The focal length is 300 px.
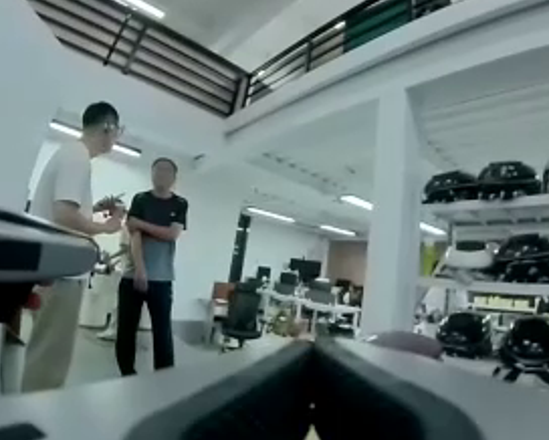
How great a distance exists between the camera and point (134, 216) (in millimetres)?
2143

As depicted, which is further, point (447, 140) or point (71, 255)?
point (447, 140)

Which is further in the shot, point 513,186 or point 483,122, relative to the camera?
point 483,122

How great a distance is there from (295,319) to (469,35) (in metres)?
5.618

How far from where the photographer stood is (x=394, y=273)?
1578mm

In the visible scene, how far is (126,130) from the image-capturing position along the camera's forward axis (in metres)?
3.813

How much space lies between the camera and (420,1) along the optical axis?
1.958m

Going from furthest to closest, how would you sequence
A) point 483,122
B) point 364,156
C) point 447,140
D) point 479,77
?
point 364,156
point 447,140
point 483,122
point 479,77

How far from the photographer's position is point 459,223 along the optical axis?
75.67 inches

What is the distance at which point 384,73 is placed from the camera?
6.199 ft

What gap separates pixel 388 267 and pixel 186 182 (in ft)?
12.184

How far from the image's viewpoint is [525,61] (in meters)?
1.183

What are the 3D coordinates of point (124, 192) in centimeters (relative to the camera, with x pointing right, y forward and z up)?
(-211.2, 412.3, 35.0)

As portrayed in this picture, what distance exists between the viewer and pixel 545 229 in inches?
59.22

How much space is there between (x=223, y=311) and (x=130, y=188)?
2.259 metres

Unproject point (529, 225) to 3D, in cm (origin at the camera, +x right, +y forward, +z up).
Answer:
(162.9, 156.8, -7.0)

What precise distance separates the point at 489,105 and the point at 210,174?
157.34 inches

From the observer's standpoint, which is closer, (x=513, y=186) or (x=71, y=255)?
(x=71, y=255)

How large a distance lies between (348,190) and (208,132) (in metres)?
2.506

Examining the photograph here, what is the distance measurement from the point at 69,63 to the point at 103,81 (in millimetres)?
421

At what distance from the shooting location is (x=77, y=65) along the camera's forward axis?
2.784m

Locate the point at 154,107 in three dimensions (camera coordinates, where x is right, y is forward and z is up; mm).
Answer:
(-1400, 3283, 1250)

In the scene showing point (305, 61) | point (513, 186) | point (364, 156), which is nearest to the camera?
point (513, 186)
